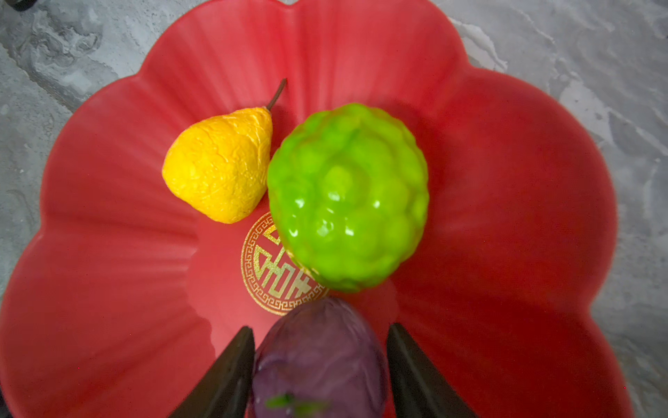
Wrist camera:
In the image, the small purple round fruit at [317, 358] is, relative to the glossy red scalloped bowl at [108, 289], on the right.
toward the small purple round fruit at [317, 358], the camera-relative depth direction for the glossy red scalloped bowl at [108, 289]: closer
